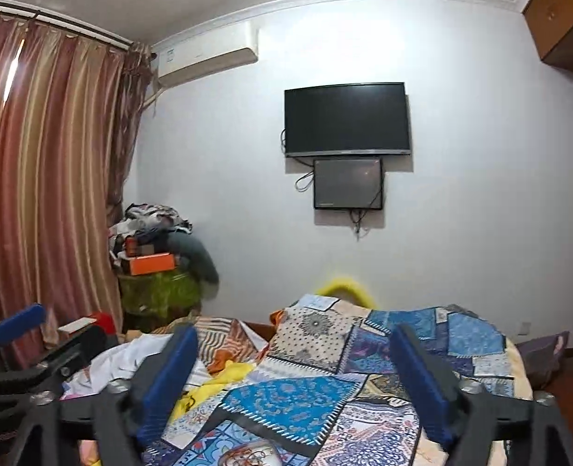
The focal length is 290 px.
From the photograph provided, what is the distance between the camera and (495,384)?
1.669 feet

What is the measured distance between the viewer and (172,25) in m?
1.772

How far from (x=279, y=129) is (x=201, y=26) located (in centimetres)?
121.7

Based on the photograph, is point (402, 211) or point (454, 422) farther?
point (402, 211)

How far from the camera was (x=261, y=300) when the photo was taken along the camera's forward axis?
1.863 metres

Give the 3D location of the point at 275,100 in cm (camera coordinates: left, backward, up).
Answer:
(7.2, -170.7, 85.1)

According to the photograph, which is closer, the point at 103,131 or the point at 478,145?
the point at 478,145

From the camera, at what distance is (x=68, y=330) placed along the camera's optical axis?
0.914m

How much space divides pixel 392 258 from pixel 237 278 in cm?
100.6

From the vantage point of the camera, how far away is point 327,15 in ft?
5.010

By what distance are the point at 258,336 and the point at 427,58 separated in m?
1.810

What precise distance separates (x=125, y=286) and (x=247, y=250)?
0.855m

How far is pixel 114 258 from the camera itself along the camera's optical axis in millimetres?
1651

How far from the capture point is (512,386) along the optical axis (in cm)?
47.8

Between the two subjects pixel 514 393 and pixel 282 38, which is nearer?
pixel 514 393

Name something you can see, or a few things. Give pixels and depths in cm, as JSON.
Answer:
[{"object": "wall-mounted black television", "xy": [346, 119], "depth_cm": 150.9}, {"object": "patchwork blue bedspread", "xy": [370, 453], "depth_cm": 31.0}]

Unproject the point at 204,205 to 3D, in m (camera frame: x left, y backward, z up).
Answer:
(0.570, -1.941, 0.198)

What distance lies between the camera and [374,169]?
1.476 meters
